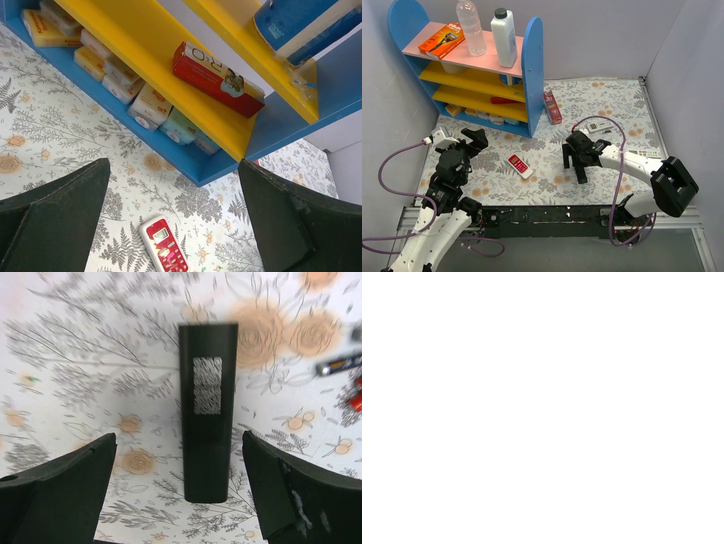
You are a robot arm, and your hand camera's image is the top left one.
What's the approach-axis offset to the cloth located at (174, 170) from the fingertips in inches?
6.6 inches.
